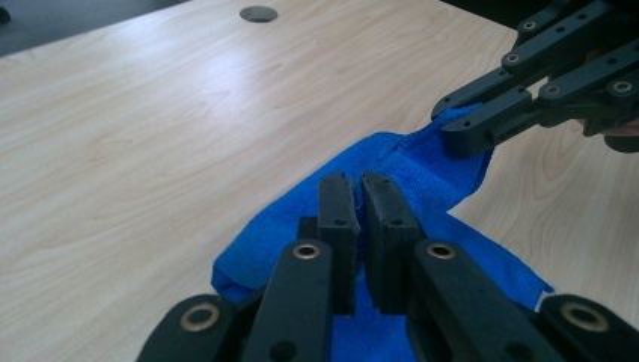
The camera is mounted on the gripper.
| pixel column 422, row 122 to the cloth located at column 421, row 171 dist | 16.3 cm. |
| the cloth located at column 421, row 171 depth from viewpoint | 16.5 cm. |
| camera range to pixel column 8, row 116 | 27.1 cm. |
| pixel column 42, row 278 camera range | 19.1 cm. |
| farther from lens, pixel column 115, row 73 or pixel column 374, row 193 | Pixel column 115, row 73. |
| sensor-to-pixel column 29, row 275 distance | 19.2 cm. |
